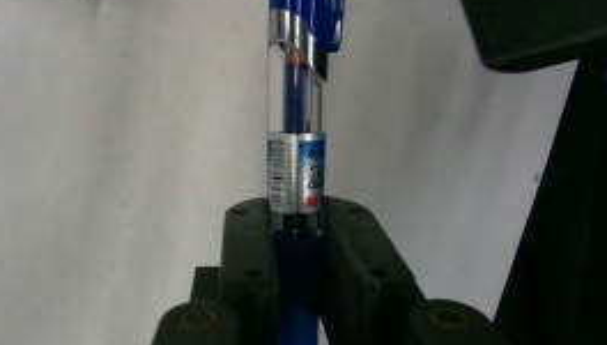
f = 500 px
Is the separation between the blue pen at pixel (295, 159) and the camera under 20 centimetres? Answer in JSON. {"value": true}
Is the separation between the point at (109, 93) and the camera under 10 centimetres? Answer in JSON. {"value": false}
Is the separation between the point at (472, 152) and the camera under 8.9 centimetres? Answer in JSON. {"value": false}
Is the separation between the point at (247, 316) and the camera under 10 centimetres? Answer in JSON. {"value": true}
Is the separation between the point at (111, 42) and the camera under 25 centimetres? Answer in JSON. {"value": true}
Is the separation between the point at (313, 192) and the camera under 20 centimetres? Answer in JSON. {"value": true}
